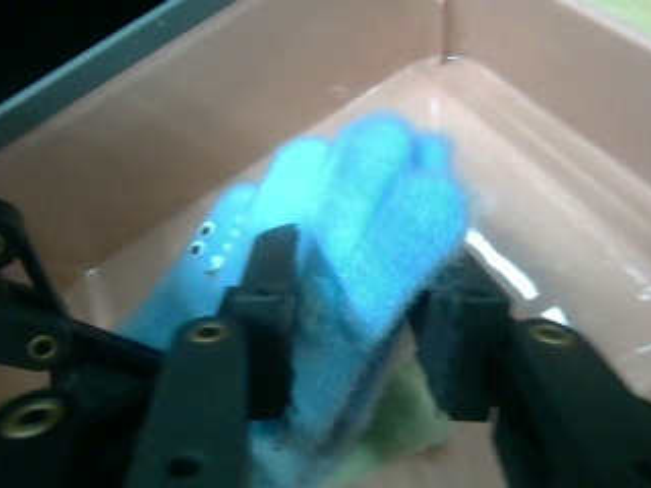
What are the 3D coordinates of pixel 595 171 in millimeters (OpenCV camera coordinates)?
(109, -29, 183)

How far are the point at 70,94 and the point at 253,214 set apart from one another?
0.321ft

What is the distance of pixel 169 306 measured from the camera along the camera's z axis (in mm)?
109

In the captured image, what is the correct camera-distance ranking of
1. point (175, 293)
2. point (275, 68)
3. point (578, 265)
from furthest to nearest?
point (275, 68)
point (578, 265)
point (175, 293)

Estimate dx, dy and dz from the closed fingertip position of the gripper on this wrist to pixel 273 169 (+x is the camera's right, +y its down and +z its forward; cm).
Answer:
(-1.9, -2.7, 0.8)

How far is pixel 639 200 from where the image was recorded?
0.174 metres

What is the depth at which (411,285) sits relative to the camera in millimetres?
80

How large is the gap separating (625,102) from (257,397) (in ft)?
0.555

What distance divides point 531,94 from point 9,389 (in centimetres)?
25.1

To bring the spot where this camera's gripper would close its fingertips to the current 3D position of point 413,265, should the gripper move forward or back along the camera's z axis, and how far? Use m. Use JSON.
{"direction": "back", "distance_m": 0.032}

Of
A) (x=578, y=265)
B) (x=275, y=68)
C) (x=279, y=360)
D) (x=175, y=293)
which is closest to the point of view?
(x=279, y=360)

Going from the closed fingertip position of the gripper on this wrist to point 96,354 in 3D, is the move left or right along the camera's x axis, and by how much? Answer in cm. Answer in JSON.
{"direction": "left", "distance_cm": 4.8}

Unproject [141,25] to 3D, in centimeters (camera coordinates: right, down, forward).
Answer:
(-6.6, -7.9, 15.5)

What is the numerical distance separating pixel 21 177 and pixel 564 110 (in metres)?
0.223

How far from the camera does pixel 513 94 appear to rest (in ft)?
0.682

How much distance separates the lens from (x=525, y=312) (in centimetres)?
16.6

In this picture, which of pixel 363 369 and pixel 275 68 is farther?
pixel 275 68

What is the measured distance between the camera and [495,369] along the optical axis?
0.240 ft

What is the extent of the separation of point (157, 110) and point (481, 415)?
0.162m

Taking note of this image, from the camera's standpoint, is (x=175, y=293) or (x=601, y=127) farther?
(x=601, y=127)

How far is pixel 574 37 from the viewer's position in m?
0.167

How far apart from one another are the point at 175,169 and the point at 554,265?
0.538ft

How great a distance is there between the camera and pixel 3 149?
158mm

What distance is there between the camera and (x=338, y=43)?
0.652ft

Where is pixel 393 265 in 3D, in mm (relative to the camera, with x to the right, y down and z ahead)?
(12, 4, 82)

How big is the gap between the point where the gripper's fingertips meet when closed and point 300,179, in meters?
0.026

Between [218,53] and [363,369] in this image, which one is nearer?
[363,369]
